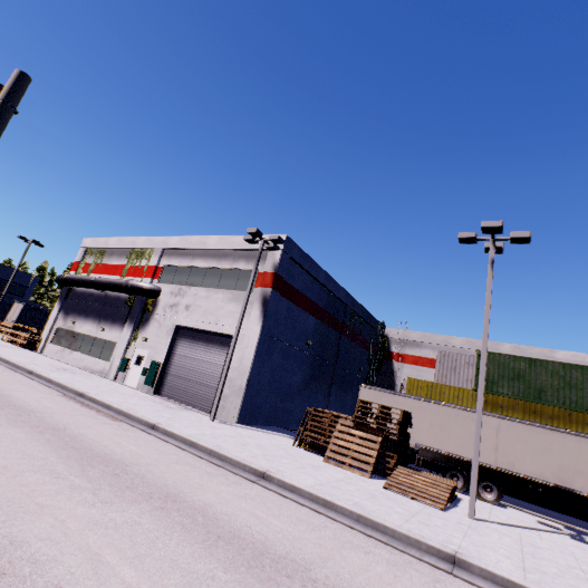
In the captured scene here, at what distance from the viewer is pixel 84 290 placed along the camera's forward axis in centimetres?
3062

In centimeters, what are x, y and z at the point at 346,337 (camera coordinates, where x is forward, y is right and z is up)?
(3105, 444, -368)

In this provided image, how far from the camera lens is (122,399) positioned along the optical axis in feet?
54.9

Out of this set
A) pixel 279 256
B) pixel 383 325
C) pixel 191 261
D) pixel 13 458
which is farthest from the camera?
pixel 383 325

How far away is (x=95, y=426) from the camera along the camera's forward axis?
11.7 m

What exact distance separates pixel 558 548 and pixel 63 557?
42.6 feet

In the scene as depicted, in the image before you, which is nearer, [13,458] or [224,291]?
[13,458]

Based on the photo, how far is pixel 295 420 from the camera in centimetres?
2454

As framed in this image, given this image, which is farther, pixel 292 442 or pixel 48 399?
pixel 292 442

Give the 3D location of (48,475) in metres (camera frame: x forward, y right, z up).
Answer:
(7.02, -4.78, -3.52)

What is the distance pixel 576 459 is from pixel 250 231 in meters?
19.0

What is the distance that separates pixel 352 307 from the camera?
102 feet

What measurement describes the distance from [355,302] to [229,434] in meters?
18.9

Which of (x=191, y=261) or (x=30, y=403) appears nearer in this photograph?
(x=30, y=403)

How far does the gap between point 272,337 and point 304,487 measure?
38.8 feet

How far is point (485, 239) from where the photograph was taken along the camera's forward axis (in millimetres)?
14277

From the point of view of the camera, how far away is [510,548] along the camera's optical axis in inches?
382

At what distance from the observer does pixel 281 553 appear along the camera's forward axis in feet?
21.4

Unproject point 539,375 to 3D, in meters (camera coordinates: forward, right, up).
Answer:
(22.85, 15.08, -4.97)

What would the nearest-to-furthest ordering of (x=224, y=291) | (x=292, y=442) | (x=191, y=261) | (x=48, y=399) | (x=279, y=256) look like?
(x=48, y=399) → (x=292, y=442) → (x=279, y=256) → (x=224, y=291) → (x=191, y=261)

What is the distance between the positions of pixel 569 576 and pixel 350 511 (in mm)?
5003

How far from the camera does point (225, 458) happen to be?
11.4 m

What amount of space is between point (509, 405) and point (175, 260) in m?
24.3
